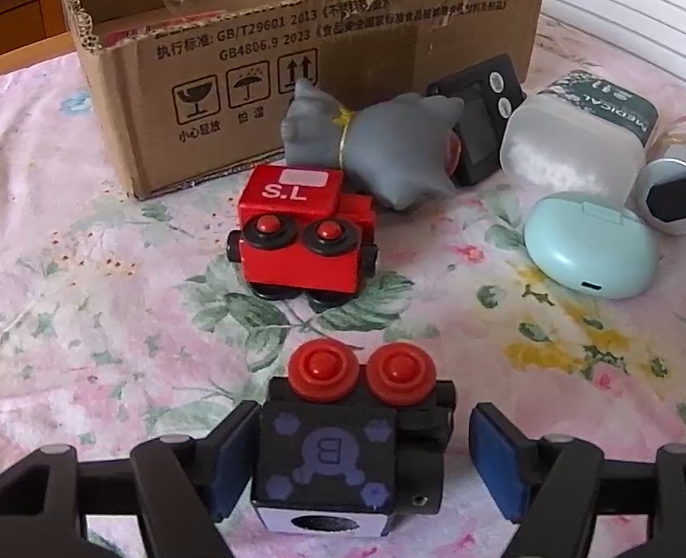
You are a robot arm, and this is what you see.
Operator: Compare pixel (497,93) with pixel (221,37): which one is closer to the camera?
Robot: Pixel (221,37), I think.
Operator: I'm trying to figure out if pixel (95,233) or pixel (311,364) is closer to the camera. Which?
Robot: That would be pixel (311,364).
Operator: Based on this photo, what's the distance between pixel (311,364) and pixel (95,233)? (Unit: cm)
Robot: My estimate is 13.2cm.
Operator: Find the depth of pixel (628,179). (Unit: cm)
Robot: It's roughly 21.5cm from the lens.
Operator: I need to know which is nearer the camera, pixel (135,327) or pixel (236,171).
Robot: Pixel (135,327) is closer to the camera.
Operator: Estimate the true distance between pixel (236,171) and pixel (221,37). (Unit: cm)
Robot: Estimated: 6.8cm.
